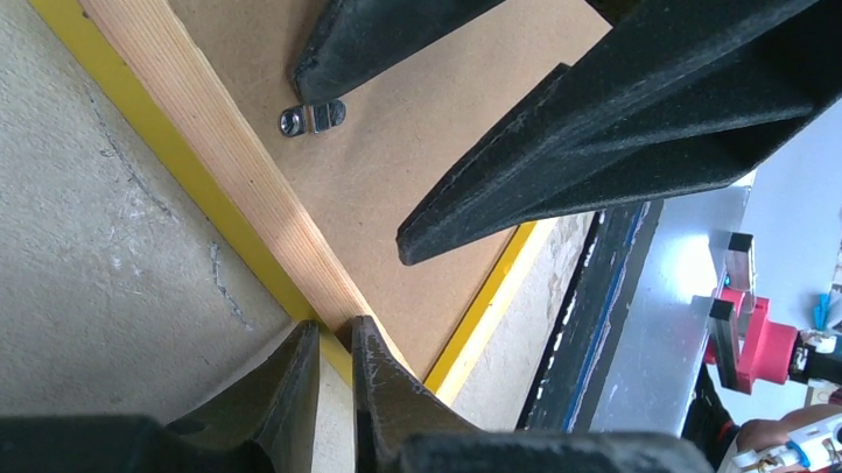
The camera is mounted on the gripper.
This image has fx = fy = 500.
### how far r the fingers from the small metal clip
[cm] A rough figure will do.
6

